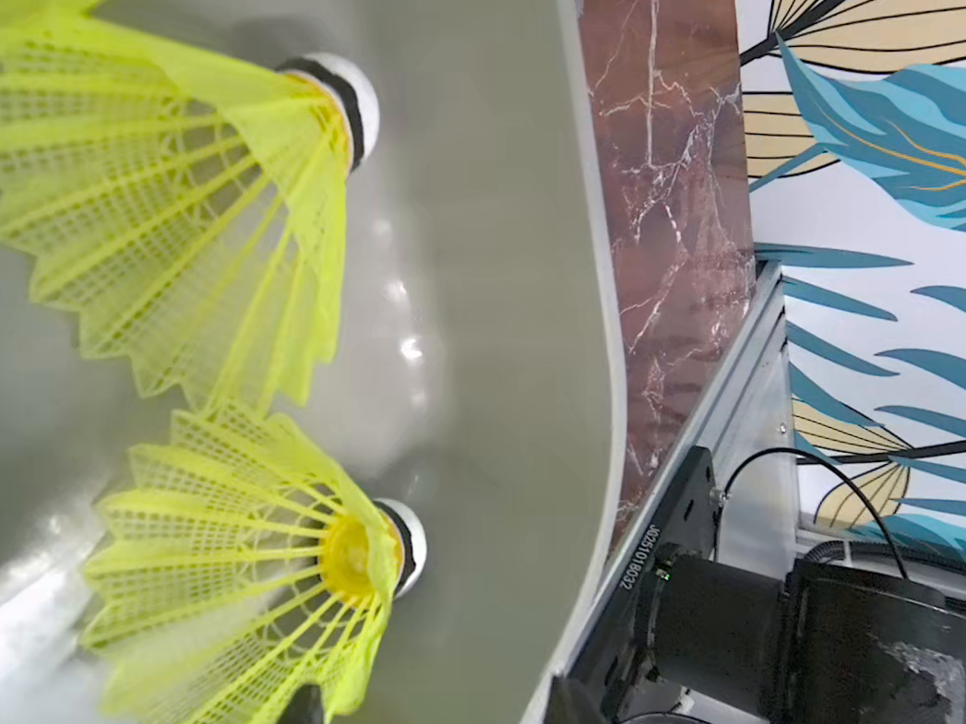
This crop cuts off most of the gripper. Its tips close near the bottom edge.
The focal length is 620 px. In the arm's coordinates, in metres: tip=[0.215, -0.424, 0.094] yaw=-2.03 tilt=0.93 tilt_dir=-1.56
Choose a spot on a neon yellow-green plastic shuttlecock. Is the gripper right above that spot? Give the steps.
Neon yellow-green plastic shuttlecock: pixel (158, 254)
Where the gripper would land: (213, 585)
Gap right in the image ~ -0.008 m
Gap up in the image ~ 0.068 m
Image right, in the arm's axes = (cos(yaw), sin(yaw)) = (cos(-2.03), sin(-2.03)) = (-0.443, -0.896)
Image up, in the arm's axes = (-sin(yaw), cos(yaw)) = (0.896, -0.443)
Move = gap right * image right + gap up * image up = -0.008 * (-0.443, -0.896) + 0.068 * (0.896, -0.443) = (0.064, -0.023) m
Goal = tip + move = (0.215, -0.424) + (0.064, -0.023) = (0.279, -0.447) m
Distance to move = sqrt(0.064**2 + (-0.023)**2) = 0.068 m
Lined up (within 0.02 m)? 0.068 >= 0.02, so no
